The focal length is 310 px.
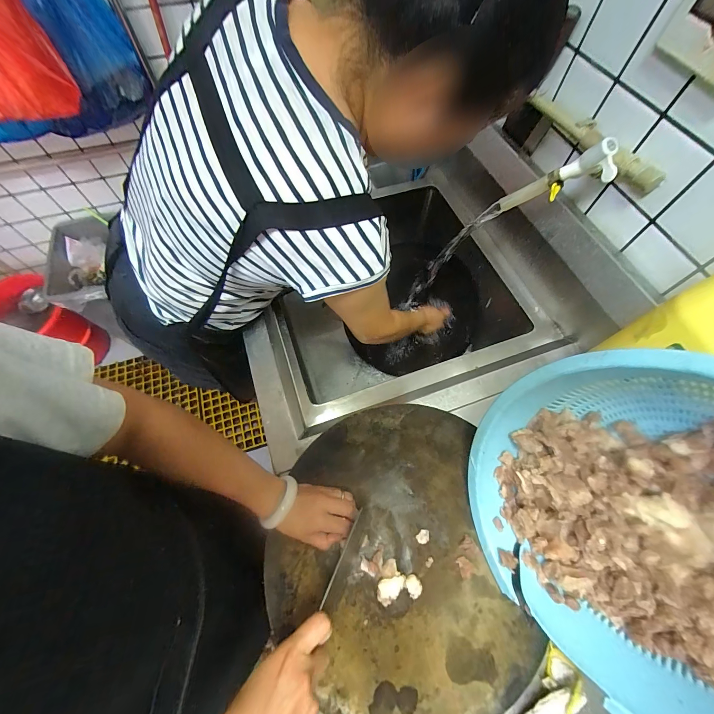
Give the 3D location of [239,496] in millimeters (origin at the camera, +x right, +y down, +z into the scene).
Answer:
(-153, 182, 403)

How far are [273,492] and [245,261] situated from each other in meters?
0.317

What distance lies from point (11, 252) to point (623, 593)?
193.2 centimetres

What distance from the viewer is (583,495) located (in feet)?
1.254

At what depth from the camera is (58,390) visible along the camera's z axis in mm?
231

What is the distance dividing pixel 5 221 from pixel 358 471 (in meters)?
1.534

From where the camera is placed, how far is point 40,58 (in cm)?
73.2

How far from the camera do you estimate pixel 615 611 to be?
370mm

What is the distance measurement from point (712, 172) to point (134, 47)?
131.1 centimetres

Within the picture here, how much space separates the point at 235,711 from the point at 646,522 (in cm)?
45.1

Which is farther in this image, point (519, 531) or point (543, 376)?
point (519, 531)

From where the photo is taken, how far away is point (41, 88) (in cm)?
75.2

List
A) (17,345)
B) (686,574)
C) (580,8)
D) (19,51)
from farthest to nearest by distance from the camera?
(19,51)
(580,8)
(686,574)
(17,345)

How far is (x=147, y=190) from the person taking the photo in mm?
456

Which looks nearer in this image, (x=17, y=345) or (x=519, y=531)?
(x=17, y=345)

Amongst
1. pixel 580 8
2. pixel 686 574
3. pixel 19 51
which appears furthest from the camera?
pixel 19 51

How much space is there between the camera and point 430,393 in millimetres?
581

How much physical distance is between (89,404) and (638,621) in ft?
2.012

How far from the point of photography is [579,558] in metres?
0.390

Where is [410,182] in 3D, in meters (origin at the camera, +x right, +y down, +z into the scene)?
(0.153, -0.500, 0.888)

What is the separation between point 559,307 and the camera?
25.86 inches

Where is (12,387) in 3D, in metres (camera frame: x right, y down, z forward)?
(-0.230, 0.021, 0.206)
